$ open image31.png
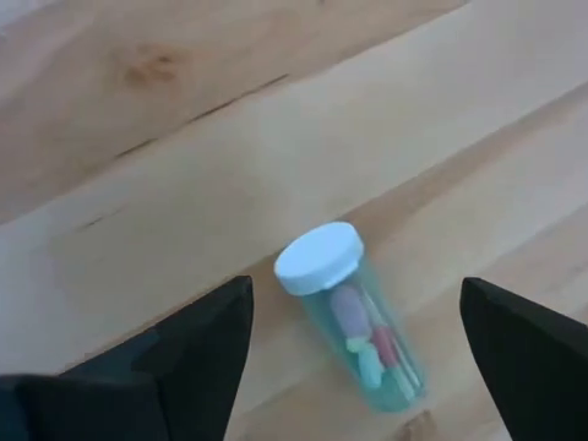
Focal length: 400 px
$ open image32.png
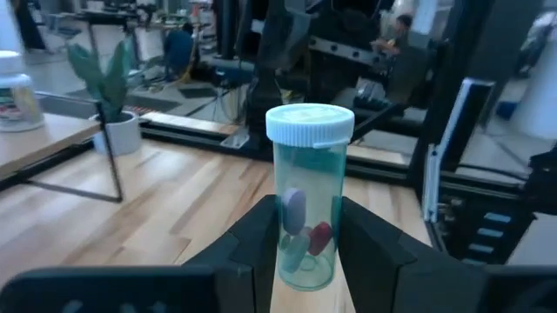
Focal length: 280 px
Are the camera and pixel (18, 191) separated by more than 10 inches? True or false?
True

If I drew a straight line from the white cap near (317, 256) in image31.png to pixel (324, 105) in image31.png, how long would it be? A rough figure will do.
Just about 2 inches.

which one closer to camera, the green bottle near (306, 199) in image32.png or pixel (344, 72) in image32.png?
The green bottle near (306, 199) in image32.png is closer.

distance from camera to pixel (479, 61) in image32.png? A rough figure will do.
Close to 119 inches.

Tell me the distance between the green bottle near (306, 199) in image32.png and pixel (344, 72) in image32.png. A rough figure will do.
Somewhere around 8 inches.

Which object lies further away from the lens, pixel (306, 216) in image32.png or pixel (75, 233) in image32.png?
Pixel (75, 233) in image32.png lies farther out.

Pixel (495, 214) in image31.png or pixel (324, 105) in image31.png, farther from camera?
I'd go with pixel (495, 214) in image31.png.

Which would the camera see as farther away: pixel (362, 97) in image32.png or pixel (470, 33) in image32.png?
It would be pixel (362, 97) in image32.png.

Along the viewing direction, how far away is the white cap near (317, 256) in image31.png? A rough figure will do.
About 4 inches.

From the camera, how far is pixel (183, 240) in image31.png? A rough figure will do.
Looks like 5 inches.

